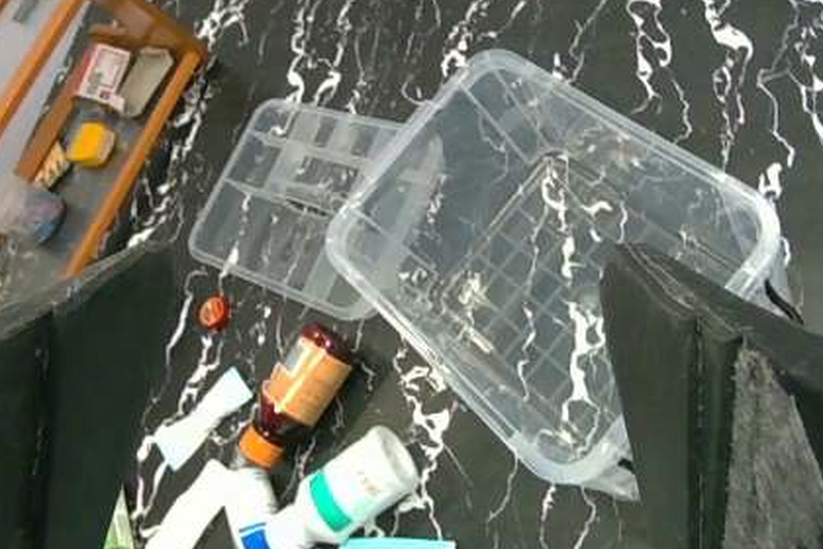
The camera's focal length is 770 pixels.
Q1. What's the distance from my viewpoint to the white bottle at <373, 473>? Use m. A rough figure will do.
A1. It's about 0.47 meters away.

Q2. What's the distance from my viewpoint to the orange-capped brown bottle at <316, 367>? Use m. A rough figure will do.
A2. It's about 0.52 meters away.

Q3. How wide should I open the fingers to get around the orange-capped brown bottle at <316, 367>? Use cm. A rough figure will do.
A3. 4 centimeters

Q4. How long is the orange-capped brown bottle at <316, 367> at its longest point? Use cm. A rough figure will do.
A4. close to 10 centimeters

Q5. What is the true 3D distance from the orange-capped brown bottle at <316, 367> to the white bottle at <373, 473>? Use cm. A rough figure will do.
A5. I get 9 centimeters.

